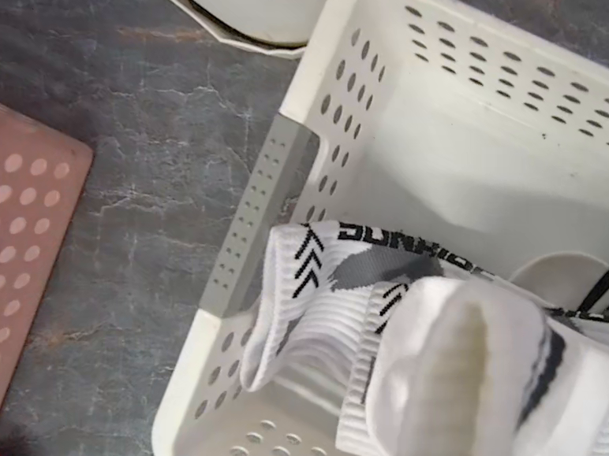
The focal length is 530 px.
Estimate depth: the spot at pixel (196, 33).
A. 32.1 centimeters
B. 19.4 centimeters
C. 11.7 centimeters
A
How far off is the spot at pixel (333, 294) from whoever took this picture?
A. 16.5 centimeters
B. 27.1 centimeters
B
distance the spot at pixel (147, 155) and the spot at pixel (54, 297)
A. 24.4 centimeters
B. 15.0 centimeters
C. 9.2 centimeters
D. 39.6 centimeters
C
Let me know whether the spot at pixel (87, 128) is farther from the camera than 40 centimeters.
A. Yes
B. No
B
